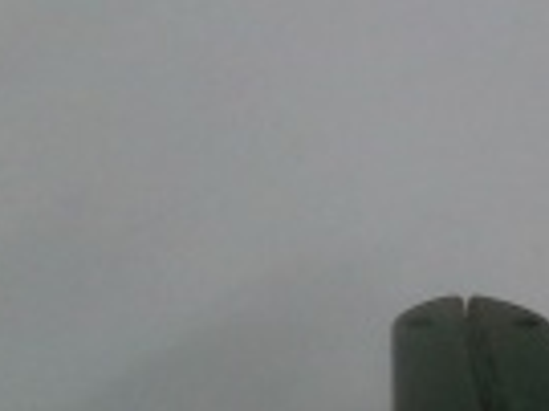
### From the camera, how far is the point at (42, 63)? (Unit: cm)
15.2 cm

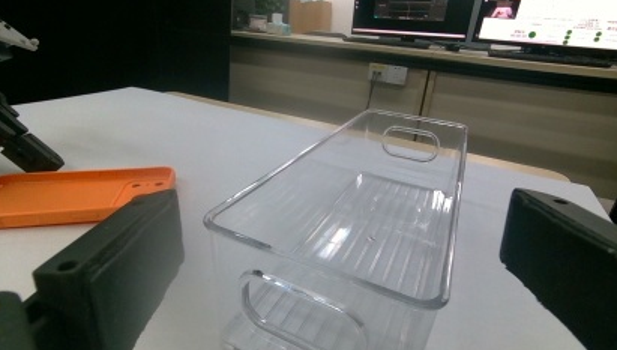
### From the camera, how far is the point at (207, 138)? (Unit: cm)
43.6 cm

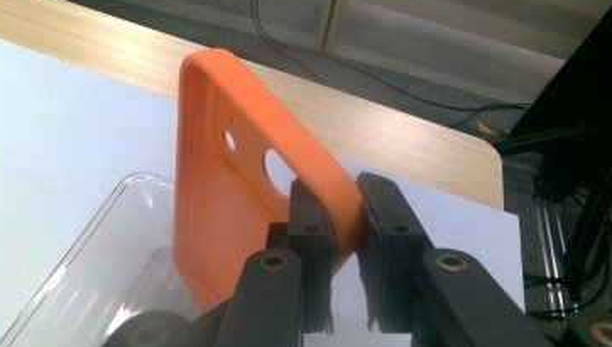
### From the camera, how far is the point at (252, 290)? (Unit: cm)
6.0 cm

